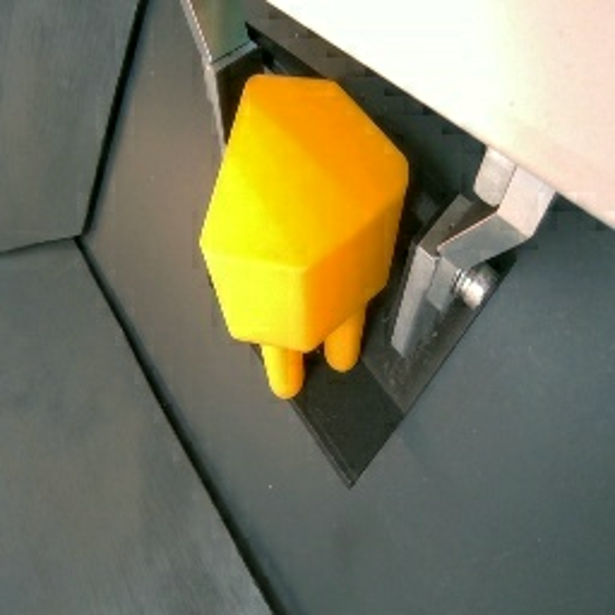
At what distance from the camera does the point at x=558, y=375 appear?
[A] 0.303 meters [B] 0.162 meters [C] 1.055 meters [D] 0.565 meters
[B] 0.162 meters
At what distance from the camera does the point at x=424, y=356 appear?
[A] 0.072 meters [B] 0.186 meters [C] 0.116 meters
[B] 0.186 meters
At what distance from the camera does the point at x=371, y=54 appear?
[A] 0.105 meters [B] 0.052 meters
[A] 0.105 meters
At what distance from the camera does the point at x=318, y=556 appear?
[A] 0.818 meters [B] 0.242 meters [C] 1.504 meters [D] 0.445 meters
[B] 0.242 meters
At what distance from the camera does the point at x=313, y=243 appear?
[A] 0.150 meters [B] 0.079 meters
[A] 0.150 meters
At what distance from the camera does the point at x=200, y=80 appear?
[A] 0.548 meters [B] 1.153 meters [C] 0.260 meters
[C] 0.260 meters
